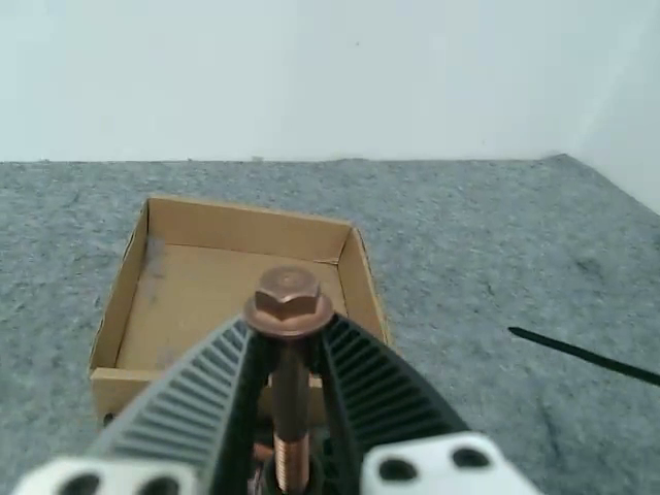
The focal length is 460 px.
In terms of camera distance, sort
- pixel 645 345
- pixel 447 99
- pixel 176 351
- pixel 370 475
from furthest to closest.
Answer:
1. pixel 447 99
2. pixel 645 345
3. pixel 176 351
4. pixel 370 475

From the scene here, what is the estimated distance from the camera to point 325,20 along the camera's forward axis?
46.7 cm

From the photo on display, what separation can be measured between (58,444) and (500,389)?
0.293 meters

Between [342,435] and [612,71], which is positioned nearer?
[342,435]

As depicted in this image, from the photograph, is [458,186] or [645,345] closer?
[645,345]

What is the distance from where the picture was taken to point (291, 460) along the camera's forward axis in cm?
15.1

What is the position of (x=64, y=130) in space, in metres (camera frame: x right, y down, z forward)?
(-0.246, -0.114, 0.435)

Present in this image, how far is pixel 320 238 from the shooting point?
0.396 meters

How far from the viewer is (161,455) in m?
0.074

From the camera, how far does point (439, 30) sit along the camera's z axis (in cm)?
52.7

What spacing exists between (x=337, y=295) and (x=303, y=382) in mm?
260

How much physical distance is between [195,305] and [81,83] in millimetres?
240

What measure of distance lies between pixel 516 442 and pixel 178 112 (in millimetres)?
415

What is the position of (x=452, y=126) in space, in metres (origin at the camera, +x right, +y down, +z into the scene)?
(0.167, -0.171, 0.631)

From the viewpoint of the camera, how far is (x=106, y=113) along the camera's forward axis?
17.33 inches

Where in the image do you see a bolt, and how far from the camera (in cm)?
(289, 300), 10.9 cm

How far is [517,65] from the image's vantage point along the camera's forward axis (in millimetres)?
608

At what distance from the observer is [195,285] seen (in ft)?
1.145
